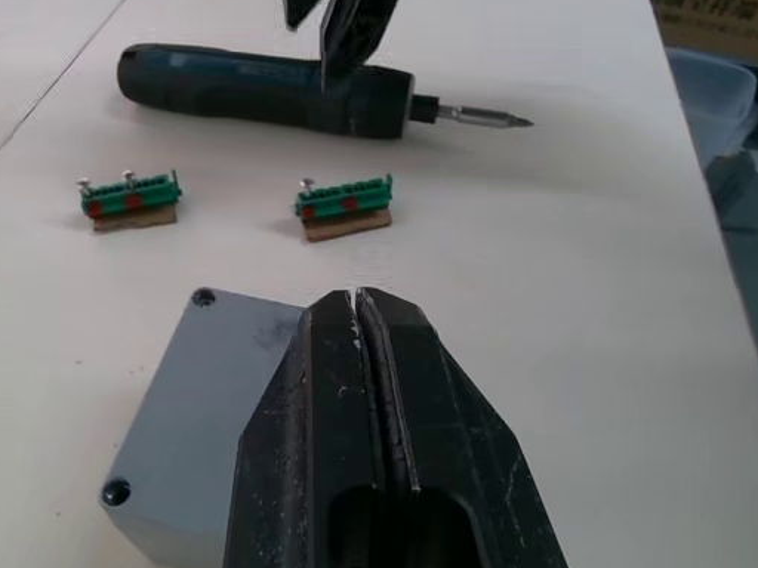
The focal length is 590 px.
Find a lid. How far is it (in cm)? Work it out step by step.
Pixel: (212, 400)
Endpoints: (152, 558), (236, 294)
Size in pixels = √((236 − 152)² + (558 − 294)²) = 277 px
Real size ≈ 8.5 cm
Distance from the camera = focal length × real size / size in pixels = 590 × 8.5 / 277 = 18.1 cm
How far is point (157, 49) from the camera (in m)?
0.331
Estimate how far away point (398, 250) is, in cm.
28.6
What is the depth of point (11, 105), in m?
0.373
